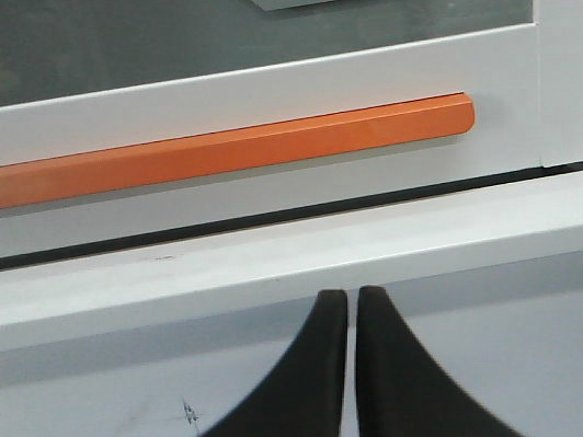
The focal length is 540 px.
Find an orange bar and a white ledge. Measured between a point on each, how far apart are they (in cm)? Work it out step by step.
Orange bar: pixel (61, 177), depth ≈ 35.3 cm
White ledge: pixel (541, 217), depth ≈ 36.7 cm
Difference across the image ≈ 31.6 cm
Depth difference = 36.7 - 35.3 = 1.4 cm
Total distance = √(difference across the image² + depth difference²) = √(31.6² + 1.4²) = 31.6 cm
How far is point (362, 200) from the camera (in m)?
0.413
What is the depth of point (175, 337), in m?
0.358
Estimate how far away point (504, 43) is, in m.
0.370
